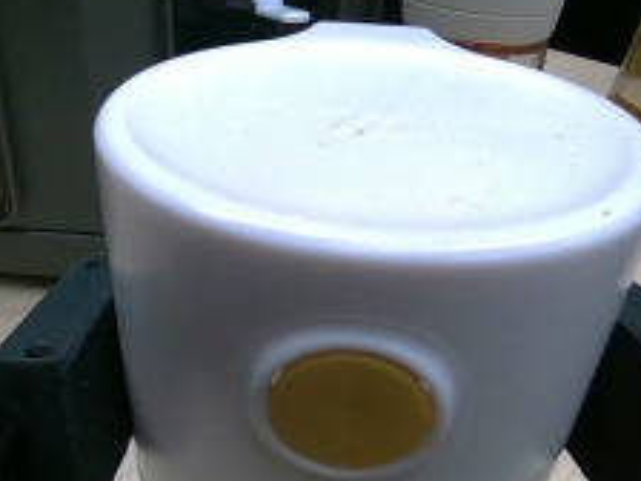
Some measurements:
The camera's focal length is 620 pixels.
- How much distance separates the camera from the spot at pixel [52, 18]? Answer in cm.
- 18.1 cm
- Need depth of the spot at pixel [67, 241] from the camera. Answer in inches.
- 8.7 in
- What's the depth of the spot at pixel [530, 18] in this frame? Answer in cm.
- 23.5 cm
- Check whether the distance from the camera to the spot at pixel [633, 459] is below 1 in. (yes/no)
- no
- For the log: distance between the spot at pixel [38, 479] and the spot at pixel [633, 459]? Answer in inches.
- 2.7 in
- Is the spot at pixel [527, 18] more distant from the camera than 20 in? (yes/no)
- no
